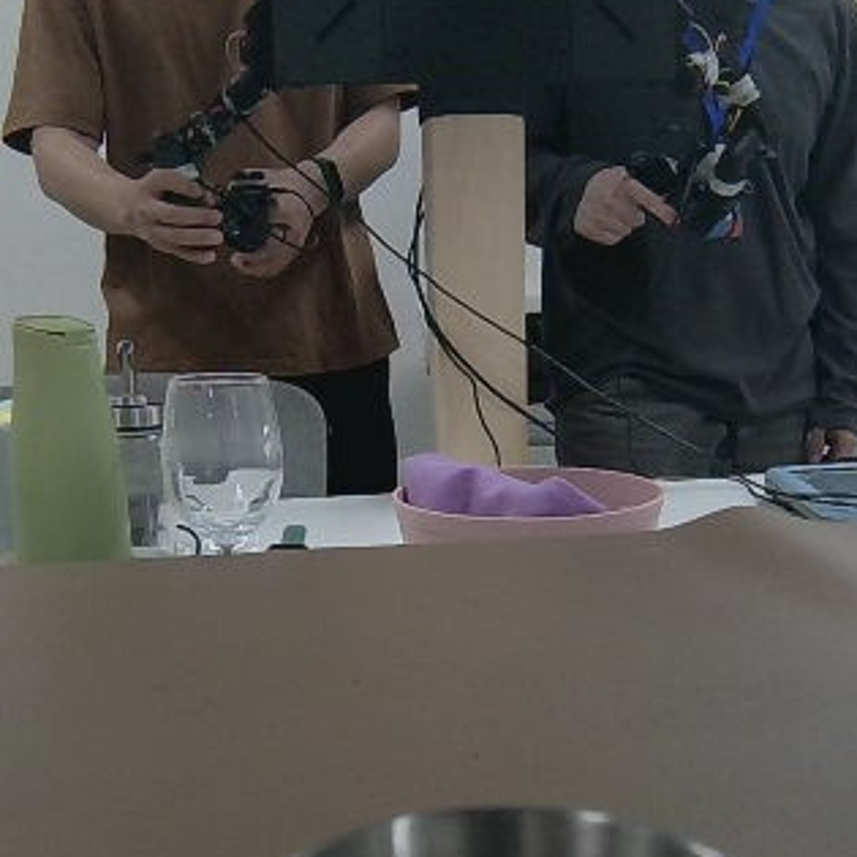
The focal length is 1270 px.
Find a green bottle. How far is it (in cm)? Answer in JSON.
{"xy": [69, 501], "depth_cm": 75.5}
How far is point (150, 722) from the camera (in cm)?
47.4
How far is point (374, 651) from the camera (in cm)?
54.6
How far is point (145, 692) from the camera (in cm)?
50.4
